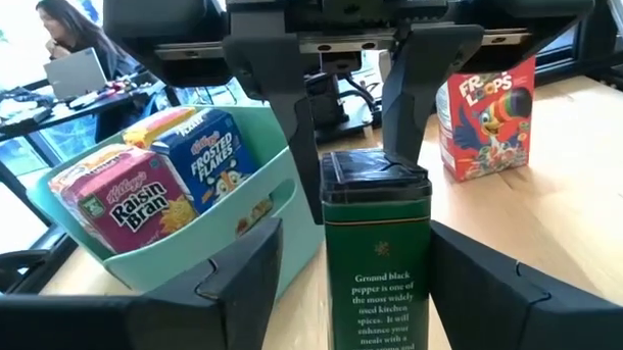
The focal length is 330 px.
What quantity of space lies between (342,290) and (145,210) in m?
0.24

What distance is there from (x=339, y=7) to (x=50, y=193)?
0.33m

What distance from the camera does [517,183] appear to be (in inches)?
12.00

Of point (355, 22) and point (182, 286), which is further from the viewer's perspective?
point (355, 22)

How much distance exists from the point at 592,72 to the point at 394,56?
1.423ft

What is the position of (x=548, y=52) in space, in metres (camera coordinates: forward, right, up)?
(0.469, 0.346, 0.179)

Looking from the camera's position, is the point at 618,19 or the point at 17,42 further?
the point at 17,42

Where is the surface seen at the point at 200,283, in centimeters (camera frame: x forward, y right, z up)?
(6.4, -2.1, -2.1)

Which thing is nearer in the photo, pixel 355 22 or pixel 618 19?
pixel 355 22

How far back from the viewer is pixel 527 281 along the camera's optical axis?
0.06 meters

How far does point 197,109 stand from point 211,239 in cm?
21.2

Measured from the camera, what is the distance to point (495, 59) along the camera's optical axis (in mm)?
174

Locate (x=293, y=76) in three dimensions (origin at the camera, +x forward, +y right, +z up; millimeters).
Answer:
(132, -7, 39)

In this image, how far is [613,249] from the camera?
22.5 centimetres

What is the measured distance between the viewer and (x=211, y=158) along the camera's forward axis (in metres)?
0.32

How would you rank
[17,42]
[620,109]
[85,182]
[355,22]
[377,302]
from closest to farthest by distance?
[377,302] → [355,22] → [85,182] → [620,109] → [17,42]

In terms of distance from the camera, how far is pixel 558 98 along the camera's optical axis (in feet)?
1.32

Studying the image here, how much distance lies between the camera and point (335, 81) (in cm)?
46.4

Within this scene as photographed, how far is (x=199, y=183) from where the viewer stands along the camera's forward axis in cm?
31.1

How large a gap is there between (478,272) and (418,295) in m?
0.03

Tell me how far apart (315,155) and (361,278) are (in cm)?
5.7

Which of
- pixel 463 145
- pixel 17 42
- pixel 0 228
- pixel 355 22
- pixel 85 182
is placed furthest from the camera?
pixel 17 42

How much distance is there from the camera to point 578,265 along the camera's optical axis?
22.3 centimetres
